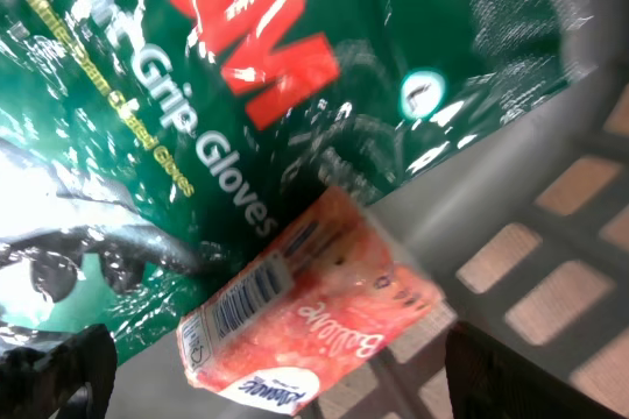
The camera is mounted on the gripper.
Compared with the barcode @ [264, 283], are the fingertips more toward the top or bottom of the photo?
bottom
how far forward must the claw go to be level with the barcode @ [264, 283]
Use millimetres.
19
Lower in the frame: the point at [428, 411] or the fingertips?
the point at [428, 411]
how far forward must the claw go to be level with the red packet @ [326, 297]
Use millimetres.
11
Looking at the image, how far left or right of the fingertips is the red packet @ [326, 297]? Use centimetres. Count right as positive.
1.3
